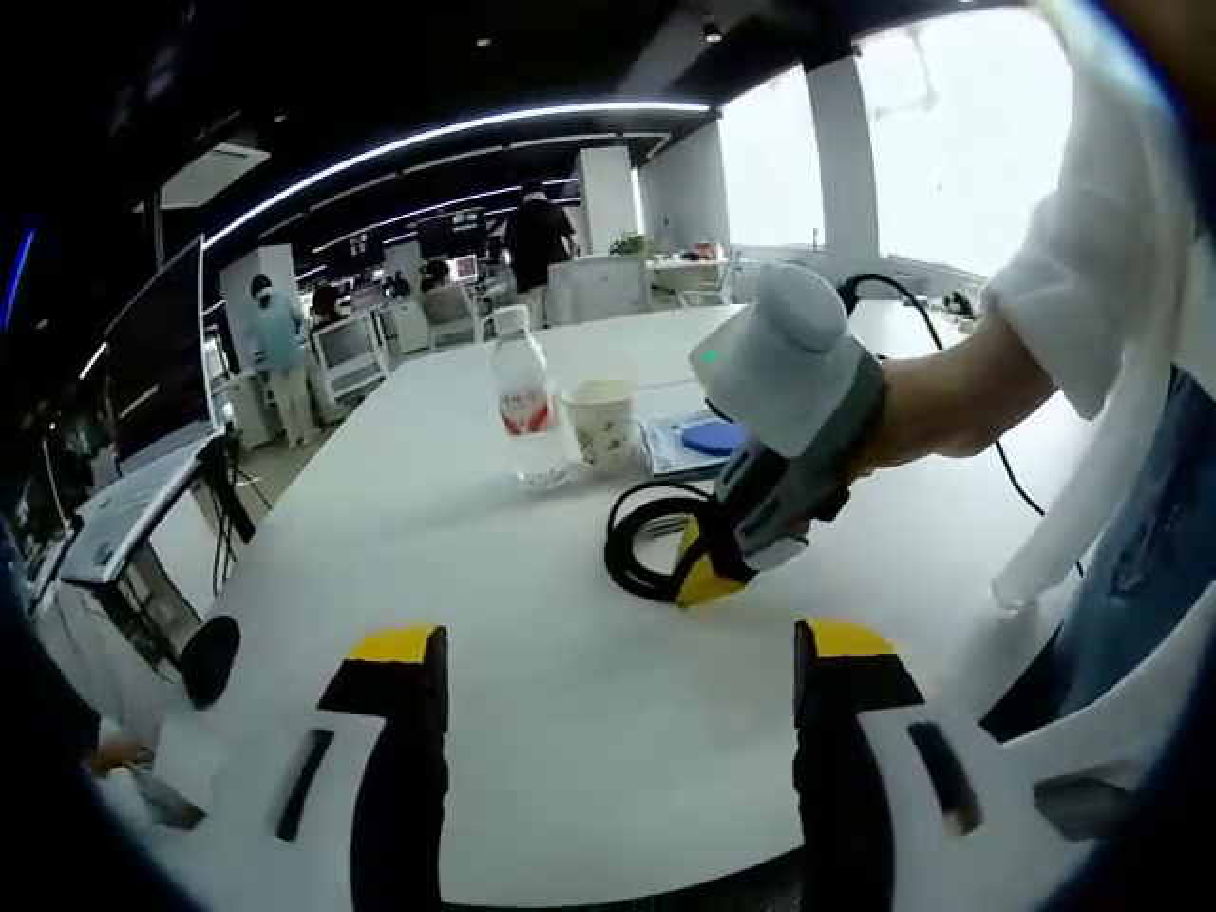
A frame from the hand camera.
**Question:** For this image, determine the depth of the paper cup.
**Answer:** 0.364 m

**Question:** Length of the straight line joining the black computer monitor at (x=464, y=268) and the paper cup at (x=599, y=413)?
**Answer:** 3.534 m

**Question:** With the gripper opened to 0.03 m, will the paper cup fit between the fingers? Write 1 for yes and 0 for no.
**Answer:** 0

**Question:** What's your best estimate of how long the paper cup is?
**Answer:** 0.097 m

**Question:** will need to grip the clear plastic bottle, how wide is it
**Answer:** 0.048 m

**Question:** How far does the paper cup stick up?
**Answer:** 0.082 m

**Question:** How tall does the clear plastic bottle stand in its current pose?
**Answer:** 0.166 m

